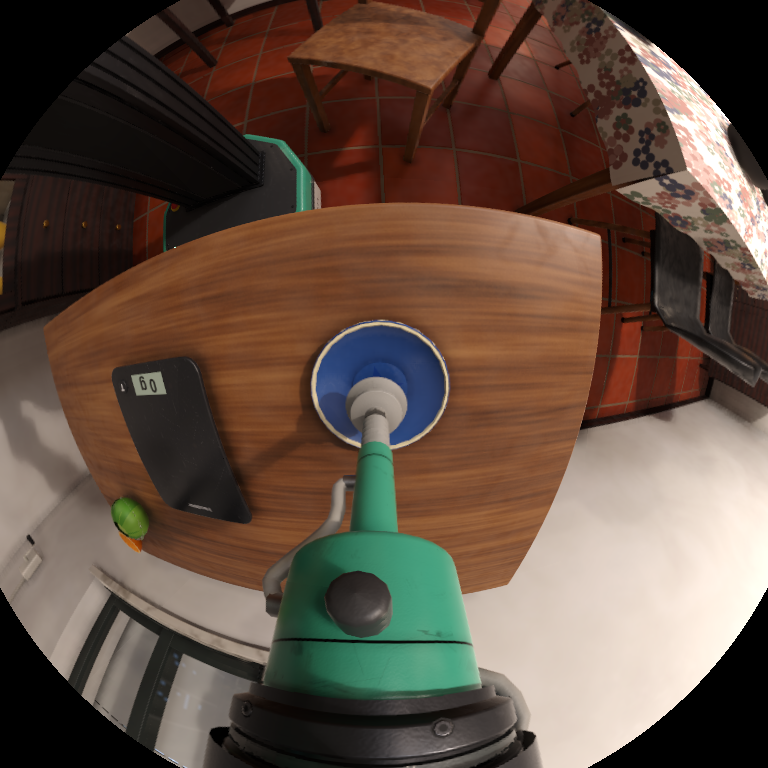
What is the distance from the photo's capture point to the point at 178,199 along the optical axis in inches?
17.88

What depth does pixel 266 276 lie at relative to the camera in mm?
191

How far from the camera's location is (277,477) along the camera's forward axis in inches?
10.29

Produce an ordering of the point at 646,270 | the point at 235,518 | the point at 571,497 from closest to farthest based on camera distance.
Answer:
the point at 235,518 → the point at 571,497 → the point at 646,270

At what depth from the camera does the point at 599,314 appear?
20.1cm

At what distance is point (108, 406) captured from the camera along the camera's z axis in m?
0.232

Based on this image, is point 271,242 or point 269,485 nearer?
point 271,242

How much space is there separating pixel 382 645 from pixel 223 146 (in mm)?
734

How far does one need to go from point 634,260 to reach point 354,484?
164.3 cm

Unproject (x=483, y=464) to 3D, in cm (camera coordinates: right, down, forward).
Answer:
(10.7, 8.6, 25.8)

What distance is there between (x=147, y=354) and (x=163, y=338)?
0.125 feet

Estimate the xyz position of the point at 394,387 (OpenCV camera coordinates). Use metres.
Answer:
(0.007, 0.002, 0.183)

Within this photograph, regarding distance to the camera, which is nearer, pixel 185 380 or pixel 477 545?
pixel 185 380

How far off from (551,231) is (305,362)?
0.254 m

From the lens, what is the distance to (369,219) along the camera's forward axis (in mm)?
177

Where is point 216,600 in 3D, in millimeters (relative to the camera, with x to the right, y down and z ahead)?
(-418, 540, 396)

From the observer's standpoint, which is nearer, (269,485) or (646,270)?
(269,485)

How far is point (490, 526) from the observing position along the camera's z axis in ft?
0.976

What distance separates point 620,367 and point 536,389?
1.376 metres

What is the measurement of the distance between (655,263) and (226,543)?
1225mm

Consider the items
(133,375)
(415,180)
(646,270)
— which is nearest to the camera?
(133,375)

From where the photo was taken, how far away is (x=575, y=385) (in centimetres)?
22.8

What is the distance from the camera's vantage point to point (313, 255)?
186 mm
